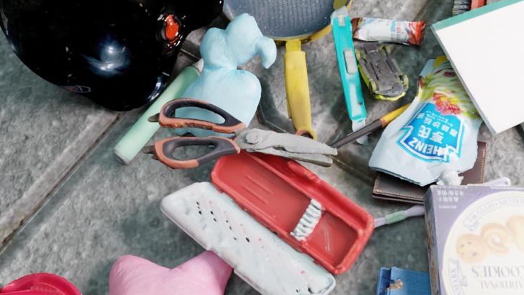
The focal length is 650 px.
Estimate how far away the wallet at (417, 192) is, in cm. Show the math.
Edges: (372, 196), (485, 161)
Physical size parallel to the image plane ≈ 13.6 cm
Size in the image = √((485 - 372)² + (196 - 161)²) = 118 px
Distance = focal length · physical size / size in the image = 650 · 13.6 / 118 = 74.9 cm
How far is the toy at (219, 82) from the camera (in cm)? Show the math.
Edges: (249, 14), (201, 136)
Physical size parallel to the image plane ≈ 15.9 cm
Size in the image = √((249 - 201)² + (136 - 14)²) = 131 px
Distance = focal length · physical size / size in the image = 650 · 15.9 / 131 = 78.9 cm
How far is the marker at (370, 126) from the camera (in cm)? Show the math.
Edges: (330, 147), (410, 104)
Physical size parallel to the image plane ≈ 10.8 cm
Size in the image = √((410 - 330)² + (147 - 104)²) = 91 px
Distance = focal length · physical size / size in the image = 650 · 10.8 / 91 = 77.1 cm
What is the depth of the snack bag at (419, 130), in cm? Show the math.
Edges: (445, 56), (372, 169)
Physical size parallel to the image plane ≈ 15.7 cm
Size in the image = √((445 - 372)² + (169 - 56)²) = 135 px
Distance = focal length · physical size / size in the image = 650 · 15.7 / 135 = 75.6 cm
